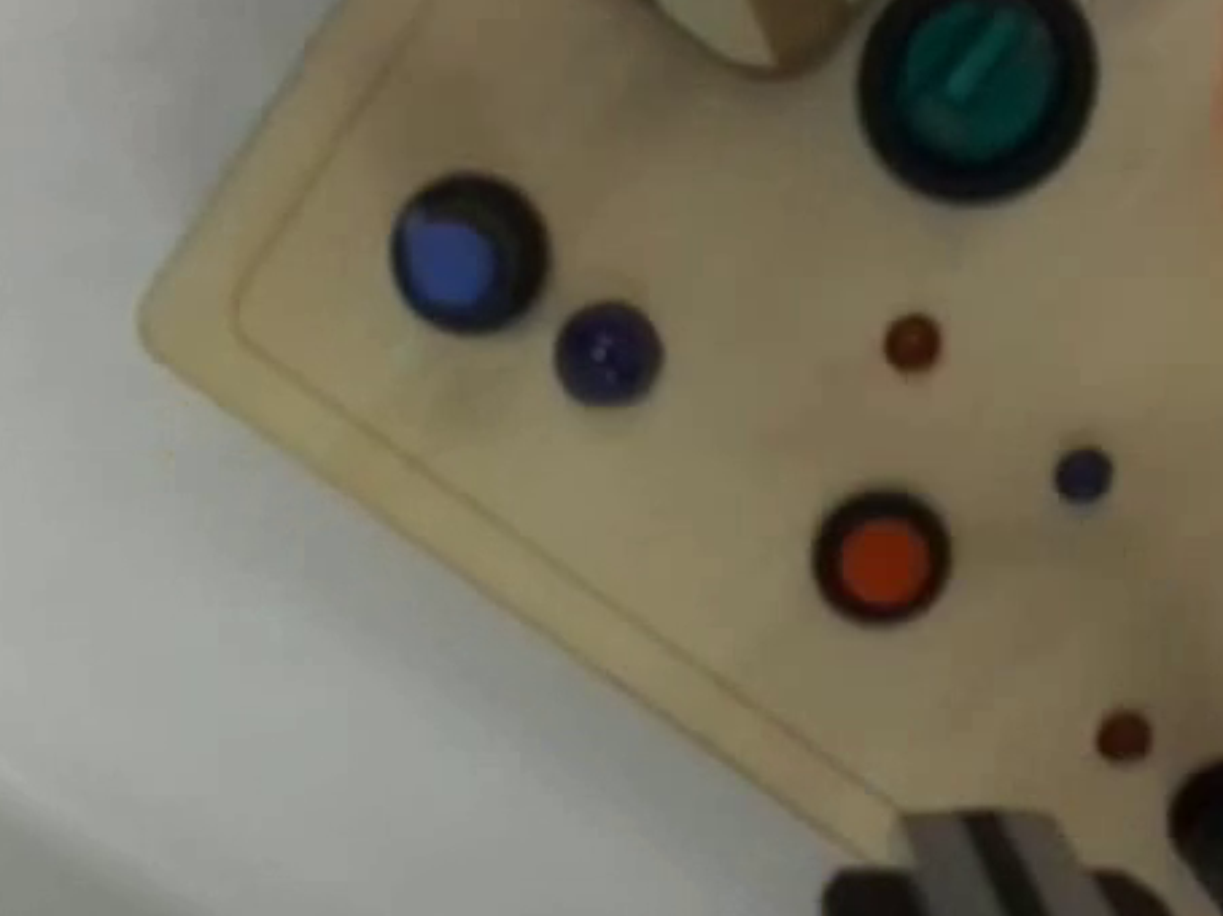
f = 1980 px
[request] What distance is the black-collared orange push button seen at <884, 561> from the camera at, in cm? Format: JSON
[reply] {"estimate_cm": 19.9}
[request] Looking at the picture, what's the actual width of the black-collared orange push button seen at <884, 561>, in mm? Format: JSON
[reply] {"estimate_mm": 14}
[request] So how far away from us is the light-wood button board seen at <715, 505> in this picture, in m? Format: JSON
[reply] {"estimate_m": 0.203}
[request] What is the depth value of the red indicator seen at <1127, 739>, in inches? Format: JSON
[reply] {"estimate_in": 8.2}
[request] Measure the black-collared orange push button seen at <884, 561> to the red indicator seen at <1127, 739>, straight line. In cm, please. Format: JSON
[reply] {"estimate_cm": 3.3}
